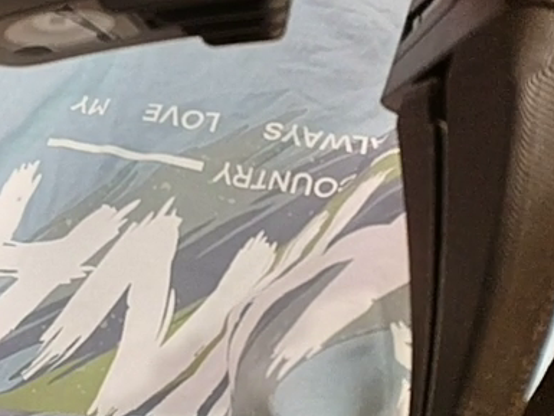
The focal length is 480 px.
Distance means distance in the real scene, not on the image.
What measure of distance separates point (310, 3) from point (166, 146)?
147 mm

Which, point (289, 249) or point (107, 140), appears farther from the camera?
point (107, 140)

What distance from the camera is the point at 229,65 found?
0.283 meters

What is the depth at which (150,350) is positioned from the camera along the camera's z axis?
0.200 meters

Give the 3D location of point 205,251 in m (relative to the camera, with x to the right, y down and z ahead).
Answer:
(-0.033, 0.020, 0.223)

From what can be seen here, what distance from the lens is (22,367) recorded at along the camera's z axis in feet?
0.632

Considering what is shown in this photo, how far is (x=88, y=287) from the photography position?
21.4 cm

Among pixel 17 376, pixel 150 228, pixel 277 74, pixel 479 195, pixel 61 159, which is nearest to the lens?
pixel 479 195

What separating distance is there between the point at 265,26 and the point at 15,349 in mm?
203

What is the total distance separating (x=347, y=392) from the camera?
95 millimetres

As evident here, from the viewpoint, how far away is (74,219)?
9.13 inches

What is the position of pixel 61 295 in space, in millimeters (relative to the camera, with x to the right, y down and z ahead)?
(-102, 41, 211)

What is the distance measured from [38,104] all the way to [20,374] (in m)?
0.167

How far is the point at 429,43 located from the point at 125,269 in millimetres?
185

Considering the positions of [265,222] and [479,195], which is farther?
[265,222]

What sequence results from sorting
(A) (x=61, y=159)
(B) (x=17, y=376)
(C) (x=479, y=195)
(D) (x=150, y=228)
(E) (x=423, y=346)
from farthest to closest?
1. (A) (x=61, y=159)
2. (D) (x=150, y=228)
3. (B) (x=17, y=376)
4. (E) (x=423, y=346)
5. (C) (x=479, y=195)

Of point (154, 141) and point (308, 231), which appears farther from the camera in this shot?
point (154, 141)

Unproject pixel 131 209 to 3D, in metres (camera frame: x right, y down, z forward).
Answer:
(-0.073, 0.000, 0.235)

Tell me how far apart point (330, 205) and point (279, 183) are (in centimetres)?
2.7

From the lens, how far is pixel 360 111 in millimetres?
264

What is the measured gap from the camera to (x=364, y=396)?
9.5 centimetres

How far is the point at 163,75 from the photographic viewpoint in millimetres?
280

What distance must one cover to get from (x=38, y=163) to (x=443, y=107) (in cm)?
24.3
